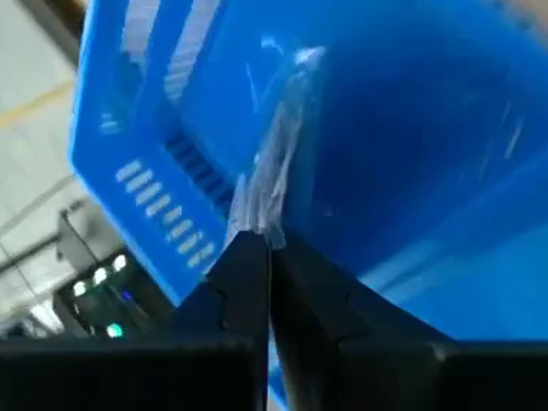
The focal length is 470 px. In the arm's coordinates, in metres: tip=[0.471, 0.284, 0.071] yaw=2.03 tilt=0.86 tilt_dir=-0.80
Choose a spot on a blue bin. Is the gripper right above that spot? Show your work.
Blue bin: at (431, 110)
Going straight down, the gripper lands at: (396, 147)
Error right in the picture ≈ 0.008 m
Error up in the picture ≈ 0.015 m
Picture right, in the arm's axes = (cos(yaw), sin(yaw)) = (cos(2.03), sin(2.03)) = (-0.443, 0.896)
Picture up, in the arm's axes = (-sin(yaw), cos(yaw)) = (-0.896, -0.443)
Move = error right × picture right + error up × picture up = 0.008 × (-0.443, 0.896) + 0.015 × (-0.896, -0.443) = (-0.017, 0.001) m
Target = tip + move = (0.471, 0.284) + (-0.017, 0.001) = (0.454, 0.285) m
Distance to move = √((-0.017)² + 0.001²) = 0.017 m
Lined up (within 0.02 m)? 0.017 < 0.02, so yes
